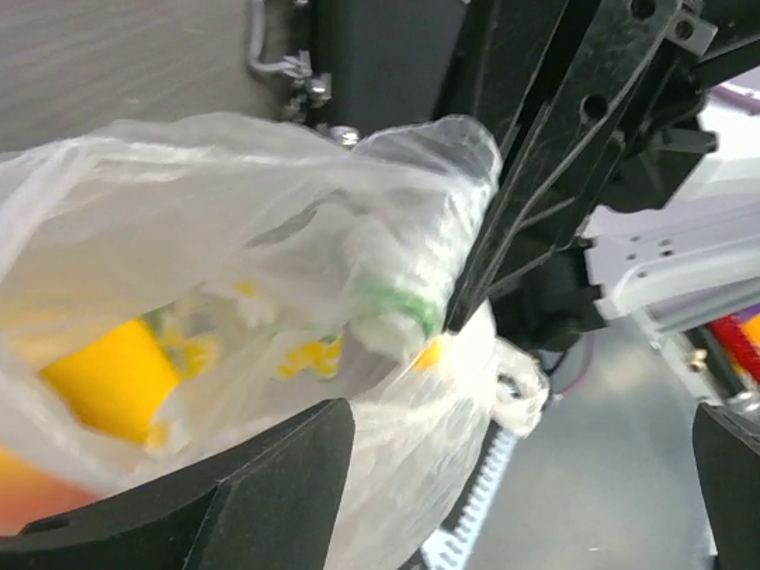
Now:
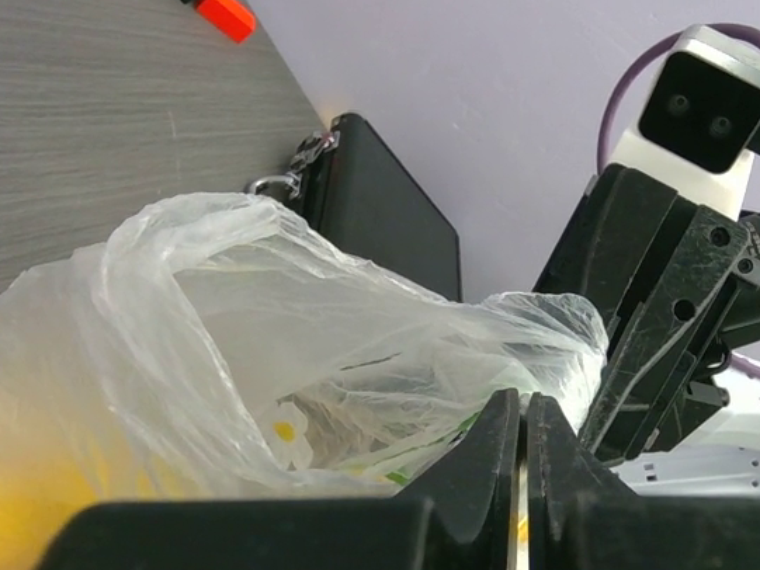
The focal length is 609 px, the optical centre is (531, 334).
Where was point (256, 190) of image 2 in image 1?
[261, 3]
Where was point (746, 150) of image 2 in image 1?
out of view
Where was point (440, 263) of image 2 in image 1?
hidden
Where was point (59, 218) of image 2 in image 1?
[81, 68]
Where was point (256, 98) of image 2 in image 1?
out of view
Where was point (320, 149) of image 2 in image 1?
out of view
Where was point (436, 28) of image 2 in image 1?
out of view
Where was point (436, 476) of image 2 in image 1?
on the gripper
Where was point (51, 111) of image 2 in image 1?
out of view
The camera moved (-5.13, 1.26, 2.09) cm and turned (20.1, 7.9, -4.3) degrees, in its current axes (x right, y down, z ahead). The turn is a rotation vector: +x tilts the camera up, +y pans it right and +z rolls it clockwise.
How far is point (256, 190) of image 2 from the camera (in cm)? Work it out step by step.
Match in image 1: (261, 3)
Lens distortion: small
Corrected for the turn = (261, 3) rotated by (-20.1, -7.9, 4.3) degrees = (211, 211)
Disparity in x = 211 − 256 = -45 px
Pixels from centre = 211 − 531 = -320 px
Depth = (focal length × move right − pixels from centre × move ahead) / disparity = (609 × (-5.13) − (-320) × 2.09) / (-45) = (-3124.17 − (-668.8)) / (-45) = -2455.37 / (-45) = 54.6 cm
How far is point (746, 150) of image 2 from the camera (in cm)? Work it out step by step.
Match in image 1: out of view, so can't triangulate
Depth ≈ 24.3 cm
